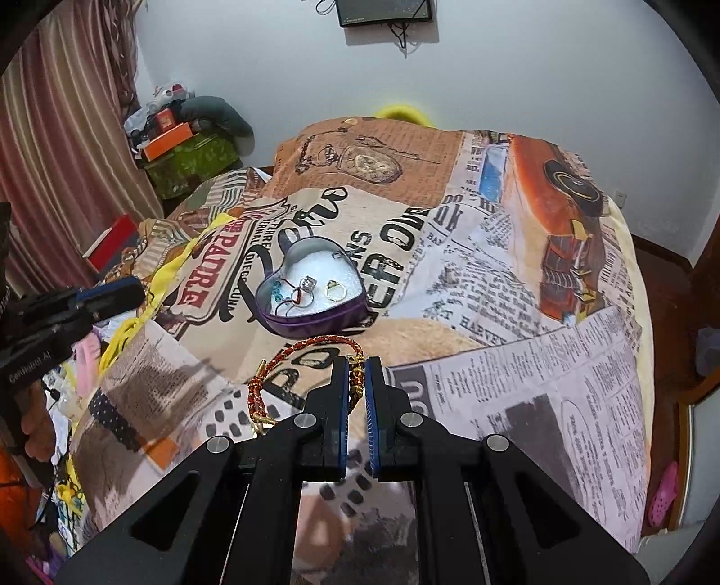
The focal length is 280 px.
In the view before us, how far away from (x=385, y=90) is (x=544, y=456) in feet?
4.59

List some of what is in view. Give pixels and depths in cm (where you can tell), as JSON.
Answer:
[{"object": "limp braided bracelet", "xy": [288, 365]}, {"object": "heart-shaped tin", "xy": [311, 287], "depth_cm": 26.0}]

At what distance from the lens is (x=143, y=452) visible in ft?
0.46

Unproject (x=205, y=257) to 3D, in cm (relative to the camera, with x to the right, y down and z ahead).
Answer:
(-18.8, -5.2, 32.3)

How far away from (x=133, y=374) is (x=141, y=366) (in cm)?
1.3

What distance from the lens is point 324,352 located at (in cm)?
21.3

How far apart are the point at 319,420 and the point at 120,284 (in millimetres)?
161

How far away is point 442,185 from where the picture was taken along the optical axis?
45.4cm

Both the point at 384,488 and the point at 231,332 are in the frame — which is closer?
the point at 384,488

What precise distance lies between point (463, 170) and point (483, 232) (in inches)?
10.58

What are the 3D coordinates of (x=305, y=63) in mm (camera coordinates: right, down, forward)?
(-226, -1162, 1005)

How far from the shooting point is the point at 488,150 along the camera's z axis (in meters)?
0.52

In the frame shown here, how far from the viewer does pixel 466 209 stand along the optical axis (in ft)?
1.14

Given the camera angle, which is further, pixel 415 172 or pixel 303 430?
pixel 415 172

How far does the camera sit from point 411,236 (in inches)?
12.25

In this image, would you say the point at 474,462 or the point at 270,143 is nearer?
the point at 474,462

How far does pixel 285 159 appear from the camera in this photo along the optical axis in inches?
22.12

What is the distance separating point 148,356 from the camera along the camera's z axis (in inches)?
9.02
